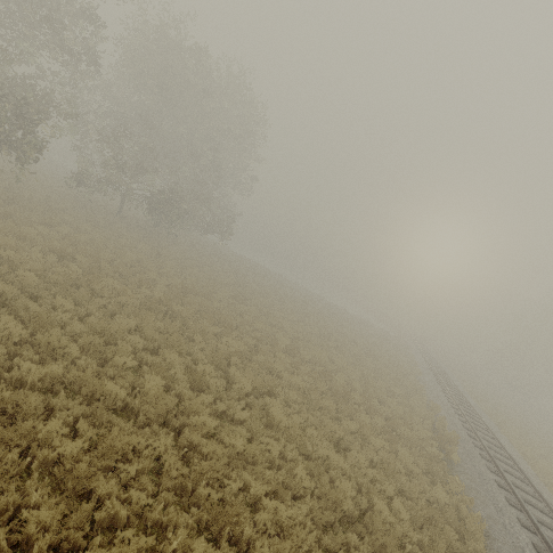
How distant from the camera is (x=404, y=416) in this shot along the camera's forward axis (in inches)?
665

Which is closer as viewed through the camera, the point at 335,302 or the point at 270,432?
the point at 270,432

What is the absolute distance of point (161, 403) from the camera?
25.8 ft

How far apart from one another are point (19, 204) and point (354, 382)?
20.1m

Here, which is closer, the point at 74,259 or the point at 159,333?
the point at 159,333

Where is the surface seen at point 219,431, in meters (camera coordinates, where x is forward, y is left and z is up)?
(8.54, 1.39, -3.78)

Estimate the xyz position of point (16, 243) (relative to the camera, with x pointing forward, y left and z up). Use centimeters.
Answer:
(1372, 1000, 122)

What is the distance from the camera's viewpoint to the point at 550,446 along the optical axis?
26772mm

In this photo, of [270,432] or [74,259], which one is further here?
[74,259]

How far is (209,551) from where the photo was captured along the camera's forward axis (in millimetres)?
5233

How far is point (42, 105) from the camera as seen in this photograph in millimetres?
22797

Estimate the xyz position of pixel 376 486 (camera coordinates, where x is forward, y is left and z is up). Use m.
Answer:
(9.51, -2.67, -5.64)

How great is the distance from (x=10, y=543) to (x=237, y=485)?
12.2ft

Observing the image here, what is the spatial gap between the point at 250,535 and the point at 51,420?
165 inches

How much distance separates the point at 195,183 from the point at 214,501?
29688 millimetres

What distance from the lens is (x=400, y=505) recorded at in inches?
343

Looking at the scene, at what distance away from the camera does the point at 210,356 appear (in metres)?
12.0

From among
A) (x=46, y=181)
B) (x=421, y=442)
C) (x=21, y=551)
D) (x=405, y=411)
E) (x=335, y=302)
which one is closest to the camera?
(x=21, y=551)

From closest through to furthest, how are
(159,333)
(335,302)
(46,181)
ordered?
1. (159,333)
2. (46,181)
3. (335,302)

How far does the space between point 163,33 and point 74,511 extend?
29.6 metres

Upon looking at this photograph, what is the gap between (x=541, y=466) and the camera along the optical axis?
63.6 ft
